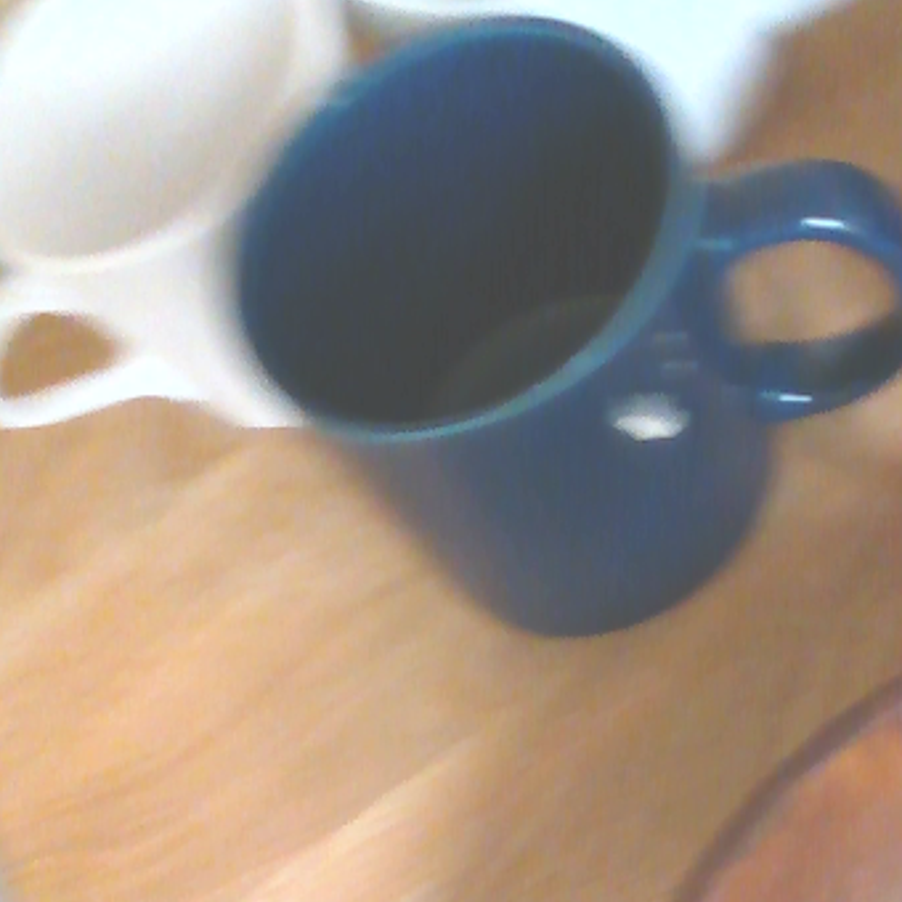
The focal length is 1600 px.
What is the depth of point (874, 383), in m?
0.314
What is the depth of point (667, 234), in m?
0.262
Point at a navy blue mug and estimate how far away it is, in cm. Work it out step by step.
Location: (486, 258)
Endpoints: (344, 85), (768, 474)
Apparent span = √((768 − 344)² + (474 − 85)²) = 575 px
Real span ≈ 11.3 cm
Distance from the camera = focal length × real span ÷ apparent span = 1600 × 11.3 ÷ 575 = 31.4 cm
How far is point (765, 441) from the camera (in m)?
0.331
